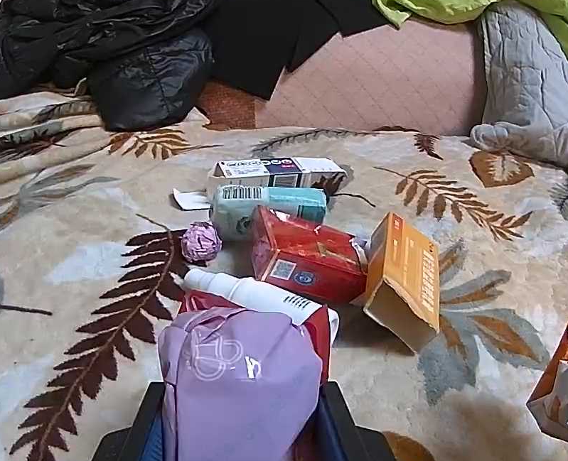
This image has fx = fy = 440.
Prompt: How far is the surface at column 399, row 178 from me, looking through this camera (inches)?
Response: Approx. 18.5 in.

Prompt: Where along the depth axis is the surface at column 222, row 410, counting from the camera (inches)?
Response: Approx. 3.7 in.

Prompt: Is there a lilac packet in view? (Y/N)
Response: Y.

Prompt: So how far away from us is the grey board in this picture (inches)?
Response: Grey board not visible.

